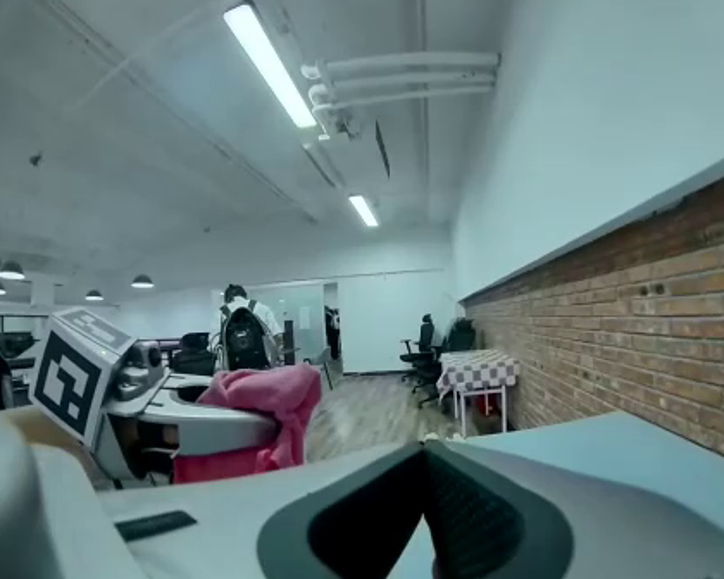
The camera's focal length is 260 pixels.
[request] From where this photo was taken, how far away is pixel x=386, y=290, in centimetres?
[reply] 489 centimetres
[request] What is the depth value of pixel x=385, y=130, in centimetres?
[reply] 254 centimetres
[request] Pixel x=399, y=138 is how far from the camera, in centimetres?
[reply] 268 centimetres
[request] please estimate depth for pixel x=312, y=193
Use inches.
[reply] 169 inches
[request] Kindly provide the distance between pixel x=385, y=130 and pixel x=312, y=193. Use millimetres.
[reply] 2021 millimetres
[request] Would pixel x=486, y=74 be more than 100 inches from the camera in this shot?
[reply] no
